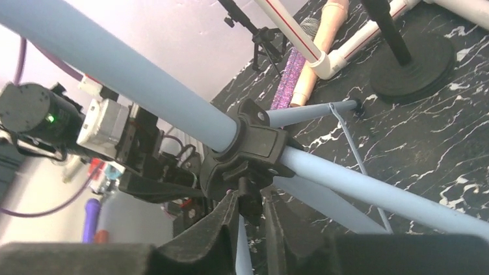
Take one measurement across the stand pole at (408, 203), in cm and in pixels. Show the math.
True span ≈ 1.3 cm
Opposite edges: (404, 216), (412, 193)
Span in the image = √((412 − 404)² + (216 − 193)²) = 24 px
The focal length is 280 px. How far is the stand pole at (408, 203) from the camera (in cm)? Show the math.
Distance = focal length × true span / span in the image = 280 × 1.3 / 24 = 15.2 cm
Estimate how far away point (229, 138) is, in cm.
14.5
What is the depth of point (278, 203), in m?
0.12
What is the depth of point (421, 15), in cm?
42.7
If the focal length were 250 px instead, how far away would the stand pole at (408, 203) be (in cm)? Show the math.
Distance = focal length × true span / span in the image = 250 × 1.3 / 24 = 13.5 cm
